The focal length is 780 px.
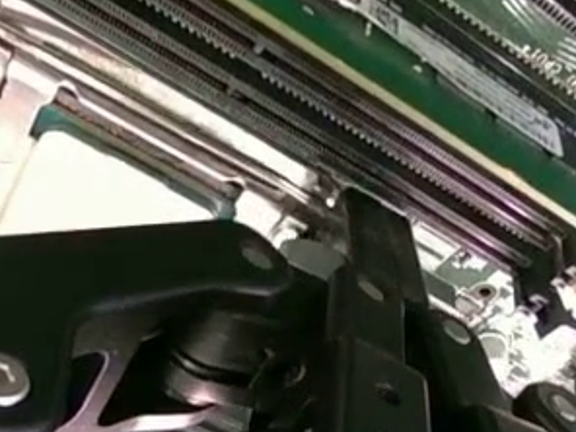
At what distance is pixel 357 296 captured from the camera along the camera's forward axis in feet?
0.370

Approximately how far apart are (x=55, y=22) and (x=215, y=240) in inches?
2.24

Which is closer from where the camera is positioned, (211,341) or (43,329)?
(43,329)

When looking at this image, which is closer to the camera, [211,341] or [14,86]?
[211,341]

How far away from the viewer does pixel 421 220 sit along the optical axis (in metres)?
0.156

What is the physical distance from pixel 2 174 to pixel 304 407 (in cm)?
9.6

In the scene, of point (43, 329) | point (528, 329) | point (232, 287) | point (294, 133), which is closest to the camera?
point (43, 329)

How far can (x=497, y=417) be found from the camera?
94 mm

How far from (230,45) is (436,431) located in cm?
7.5

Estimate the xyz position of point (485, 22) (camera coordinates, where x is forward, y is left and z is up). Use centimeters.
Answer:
(13.1, -3.3, 3.2)

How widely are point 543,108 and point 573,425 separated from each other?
0.053 metres

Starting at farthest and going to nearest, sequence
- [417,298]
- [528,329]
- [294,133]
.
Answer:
[528,329] → [294,133] → [417,298]

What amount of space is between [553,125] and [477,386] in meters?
0.047

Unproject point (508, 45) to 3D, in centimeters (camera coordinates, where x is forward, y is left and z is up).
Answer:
(13.3, -3.8, 2.9)

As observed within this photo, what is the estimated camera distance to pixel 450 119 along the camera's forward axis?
0.110 meters

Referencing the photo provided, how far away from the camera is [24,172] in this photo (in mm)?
158

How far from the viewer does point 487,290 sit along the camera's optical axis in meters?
0.172

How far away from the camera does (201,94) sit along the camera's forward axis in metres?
0.146

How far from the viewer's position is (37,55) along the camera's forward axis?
0.143 meters

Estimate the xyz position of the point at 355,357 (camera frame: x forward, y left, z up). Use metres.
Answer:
(0.092, -0.008, -0.017)

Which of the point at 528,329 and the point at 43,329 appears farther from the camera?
the point at 528,329

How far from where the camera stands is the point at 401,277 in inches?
5.10

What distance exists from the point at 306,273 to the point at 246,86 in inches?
1.57
